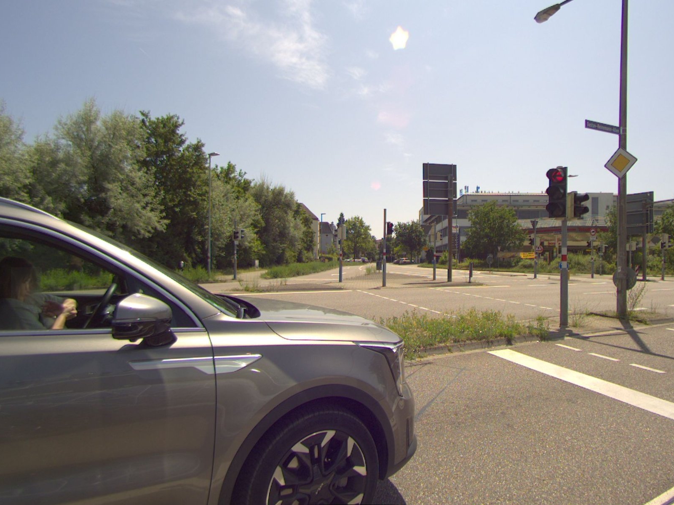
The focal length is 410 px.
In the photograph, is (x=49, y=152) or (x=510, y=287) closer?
(x=510, y=287)

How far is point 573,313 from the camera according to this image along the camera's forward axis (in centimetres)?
945

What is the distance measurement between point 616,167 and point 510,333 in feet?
20.8

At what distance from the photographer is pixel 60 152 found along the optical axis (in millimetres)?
23217

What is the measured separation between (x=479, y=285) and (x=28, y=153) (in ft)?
69.6

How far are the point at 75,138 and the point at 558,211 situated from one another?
75.9 ft

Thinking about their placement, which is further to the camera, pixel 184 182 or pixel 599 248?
pixel 599 248

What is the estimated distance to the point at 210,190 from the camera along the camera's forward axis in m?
28.2

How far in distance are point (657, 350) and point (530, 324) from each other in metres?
2.16

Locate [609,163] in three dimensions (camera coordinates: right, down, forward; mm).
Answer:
(7229, -2274, 10662)

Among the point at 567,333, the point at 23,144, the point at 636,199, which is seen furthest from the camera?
the point at 636,199

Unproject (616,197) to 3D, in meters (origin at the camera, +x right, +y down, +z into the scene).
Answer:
(22.96, -4.35, 33.03)

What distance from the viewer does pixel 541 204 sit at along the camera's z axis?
9382mm

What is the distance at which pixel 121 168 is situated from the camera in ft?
76.2

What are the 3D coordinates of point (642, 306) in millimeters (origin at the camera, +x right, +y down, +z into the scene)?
(8426, 1440, 11019)

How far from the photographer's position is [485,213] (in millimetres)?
56142

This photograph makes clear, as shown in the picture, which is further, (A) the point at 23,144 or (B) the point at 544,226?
(B) the point at 544,226

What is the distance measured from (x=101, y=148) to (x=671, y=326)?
80.5 ft

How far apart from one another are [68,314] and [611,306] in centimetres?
1249

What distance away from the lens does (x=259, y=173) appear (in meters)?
45.2

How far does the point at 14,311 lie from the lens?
92.2 inches

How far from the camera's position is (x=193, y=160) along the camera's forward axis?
27793mm

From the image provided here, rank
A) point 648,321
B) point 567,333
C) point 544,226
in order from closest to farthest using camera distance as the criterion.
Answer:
point 567,333 → point 648,321 → point 544,226
